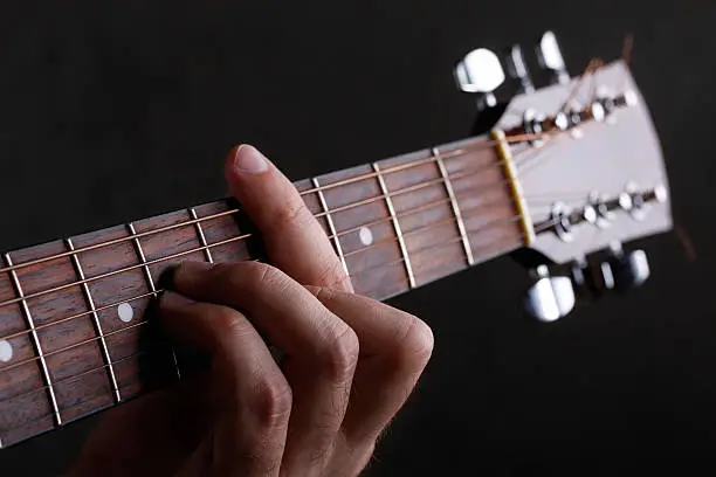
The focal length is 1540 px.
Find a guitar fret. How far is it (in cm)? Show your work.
Location: (96, 322)
Opposite edges: (69, 239), (121, 401)
Size in pixels = √((121 − 69)² + (401 − 239)²) = 170 px
Real size ≈ 5.2 cm
Depth = focal length × real size ÷ size in pixels = 1540 × 5.2 ÷ 170 = 47.1 cm
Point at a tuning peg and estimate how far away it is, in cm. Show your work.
Location: (481, 76)
Opposite edges: (474, 50), (488, 106)
Size in pixels = √((488 − 474)² + (106 − 50)²) = 58 px
Real size ≈ 2.2 cm
Depth = focal length × real size ÷ size in pixels = 1540 × 2.2 ÷ 58 = 58.4 cm
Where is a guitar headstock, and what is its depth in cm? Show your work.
Location: (583, 173)
Opposite edges: (550, 33), (604, 290)
Size in pixels = √((604 − 550)² + (290 − 33)²) = 263 px
Real size ≈ 10.4 cm
Depth = focal length × real size ÷ size in pixels = 1540 × 10.4 ÷ 263 = 60.9 cm
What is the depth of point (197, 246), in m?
0.488
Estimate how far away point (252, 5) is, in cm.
69.6
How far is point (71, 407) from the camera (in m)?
0.461
